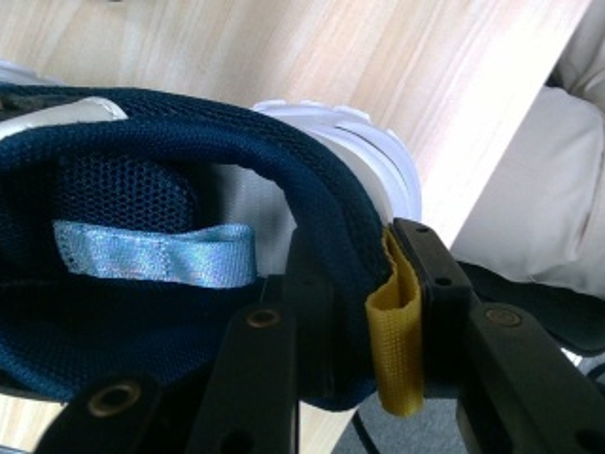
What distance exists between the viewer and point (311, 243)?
3.66 inches

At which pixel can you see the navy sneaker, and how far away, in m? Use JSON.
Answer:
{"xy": [138, 190], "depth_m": 0.102}

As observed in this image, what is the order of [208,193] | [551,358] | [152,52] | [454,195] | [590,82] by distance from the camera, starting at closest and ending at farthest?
[551,358] → [208,193] → [152,52] → [454,195] → [590,82]

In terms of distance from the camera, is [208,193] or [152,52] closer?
[208,193]

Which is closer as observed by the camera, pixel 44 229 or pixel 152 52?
pixel 44 229

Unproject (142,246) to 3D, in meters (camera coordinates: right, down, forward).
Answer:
(-0.042, 0.005, 0.109)

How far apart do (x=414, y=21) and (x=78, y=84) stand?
0.640 feet

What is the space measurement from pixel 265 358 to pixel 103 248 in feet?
0.225

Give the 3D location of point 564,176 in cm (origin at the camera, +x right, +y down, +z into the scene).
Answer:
(22.7, -4.3, 34.3)

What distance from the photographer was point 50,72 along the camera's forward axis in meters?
0.229

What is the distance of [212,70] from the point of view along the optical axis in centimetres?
23.6

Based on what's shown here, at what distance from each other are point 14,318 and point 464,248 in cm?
36.7

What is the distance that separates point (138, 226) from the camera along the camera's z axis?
4.25 inches

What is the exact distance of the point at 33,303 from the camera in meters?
0.106

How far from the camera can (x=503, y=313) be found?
0.072 metres

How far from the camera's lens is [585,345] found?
1.484 feet

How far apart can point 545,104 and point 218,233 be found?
1.226 feet

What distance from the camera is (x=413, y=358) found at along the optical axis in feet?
0.251
